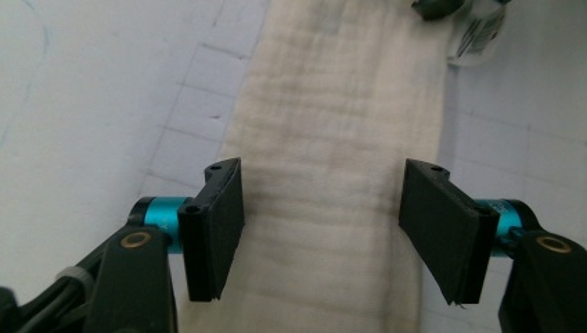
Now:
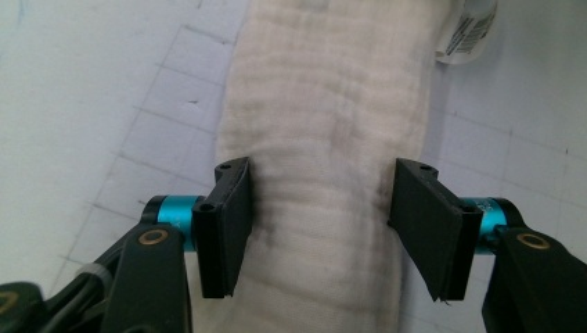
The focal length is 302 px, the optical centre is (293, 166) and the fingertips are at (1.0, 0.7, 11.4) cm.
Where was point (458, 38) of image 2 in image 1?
[468, 39]
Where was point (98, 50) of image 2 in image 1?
[121, 73]
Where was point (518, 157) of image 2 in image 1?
[538, 151]
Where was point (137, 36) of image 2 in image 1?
[157, 57]
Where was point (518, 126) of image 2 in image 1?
[536, 122]
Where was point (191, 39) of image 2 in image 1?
[209, 56]
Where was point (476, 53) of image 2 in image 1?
[488, 54]
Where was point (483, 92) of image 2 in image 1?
[498, 90]
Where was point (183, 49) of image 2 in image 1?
[202, 66]
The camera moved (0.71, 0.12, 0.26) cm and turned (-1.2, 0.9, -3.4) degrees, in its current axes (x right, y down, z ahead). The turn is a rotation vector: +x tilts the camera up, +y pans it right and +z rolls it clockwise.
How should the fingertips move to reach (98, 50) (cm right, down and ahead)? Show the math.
In image 1: (121, 73)
Lens distortion: small
With the camera's turn undone = (121, 73) rotated by (1.2, -0.9, 3.4) degrees = (120, 55)
Disparity in x = 120 - 98 = 22 px
Pixels from centre = 120 - 293 = -173 px
Depth = (focal length · move right - pixels from centre · move ahead) / disparity = (302 · 0.71 - (-173) · 0.26) / 22 = (214.42 - (-44.98)) / 22 = 259.4 / 22 = 11.8 cm
Right of the camera = (x - centre x) · depth / focal length = (98 - 293) · 11.8 / 302 = -7.6 cm
Down from the camera = (y - centre y) · depth / focal length = (50 - 166) · 11.8 / 302 = -4.5 cm
From the fingertips = (right, down, depth) - fingertips = (-7.6, -4.5, 11.8) - (1.0, 0.7, 11.4) = (-8.6, -5.2, 0.4) cm
Between the fingers? no
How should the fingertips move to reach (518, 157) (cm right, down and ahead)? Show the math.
In image 1: (538, 151)
Lens distortion: small
With the camera's turn undone = (538, 151) rotated by (1.2, -0.9, 3.4) degrees = (531, 159)
Disparity in x = 531 - 518 = 13 px
Pixels from centre = 531 - 293 = 238 px
Depth = (focal length · move right - pixels from centre · move ahead) / disparity = (302 · 0.71 - 238 · 0.26) / 13 = (214.42 - 61.88) / 13 = 152.54 / 13 = 11.7 cm
Right of the camera = (x - centre x) · depth / focal length = (518 - 293) · 11.7 / 302 = 8.7 cm
Down from the camera = (y - centre y) · depth / focal length = (157 - 166) · 11.7 / 302 = -0.3 cm
From the fingertips = (right, down, depth) - fingertips = (8.7, -0.3, 11.7) - (1.0, 0.7, 11.4) = (7.7, -1.0, 0.3) cm
Between the fingers? no
